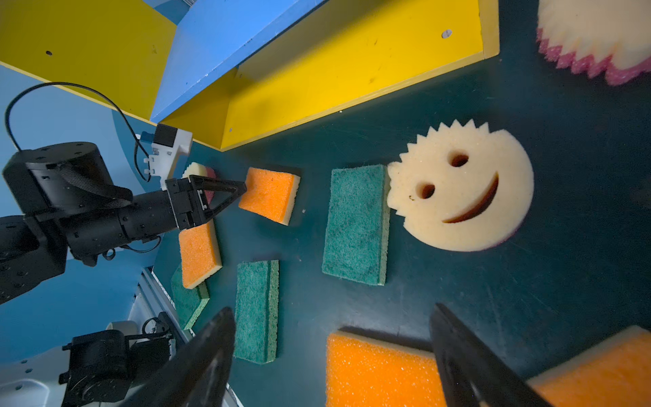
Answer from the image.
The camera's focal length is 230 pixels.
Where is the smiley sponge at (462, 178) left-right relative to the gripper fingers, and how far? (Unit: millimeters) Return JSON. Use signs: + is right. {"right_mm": 107}
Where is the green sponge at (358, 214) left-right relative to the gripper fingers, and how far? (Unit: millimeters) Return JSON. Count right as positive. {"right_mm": 35}
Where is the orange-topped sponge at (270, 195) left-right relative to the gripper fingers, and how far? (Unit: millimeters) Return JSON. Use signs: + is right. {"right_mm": -85}
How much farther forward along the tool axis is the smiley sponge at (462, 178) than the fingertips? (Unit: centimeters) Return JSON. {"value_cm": 10.0}
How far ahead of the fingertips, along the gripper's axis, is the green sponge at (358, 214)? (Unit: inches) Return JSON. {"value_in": 5.7}
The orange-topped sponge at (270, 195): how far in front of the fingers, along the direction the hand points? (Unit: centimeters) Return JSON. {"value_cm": 24.4}
